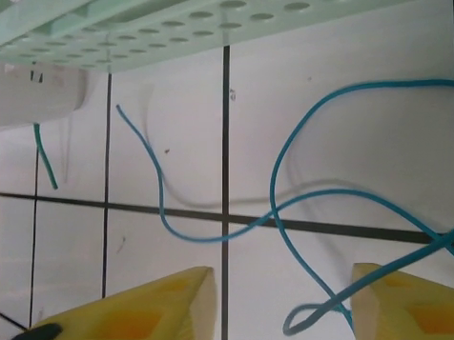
(1) With the camera held level facing south, which way from centre lies the white basket at <11, 95>, east or west?
Solution: east
(2) Swinging the camera right or left: which one points it more away from the white basket at <11, 95>?
Solution: right
